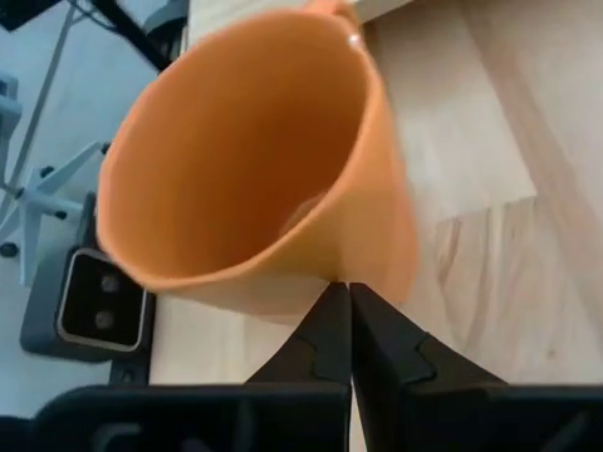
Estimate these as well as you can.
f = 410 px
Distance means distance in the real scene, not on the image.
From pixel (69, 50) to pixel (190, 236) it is 109.9 in.
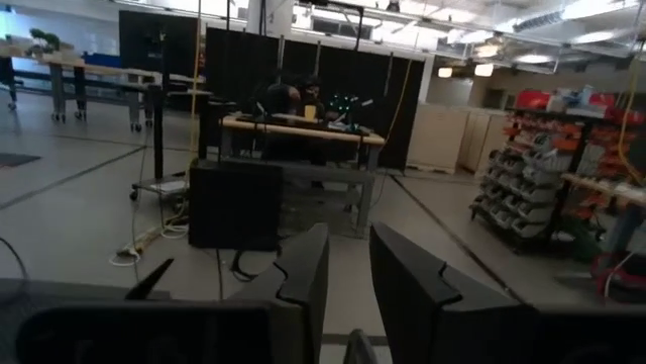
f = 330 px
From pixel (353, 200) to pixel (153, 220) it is 66.0 in.
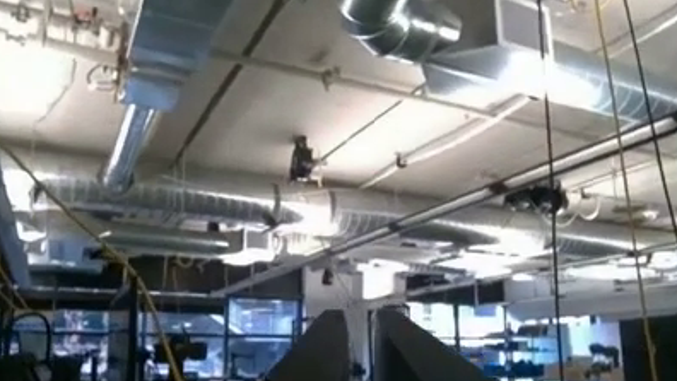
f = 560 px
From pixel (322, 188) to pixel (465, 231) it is 58.8 in.
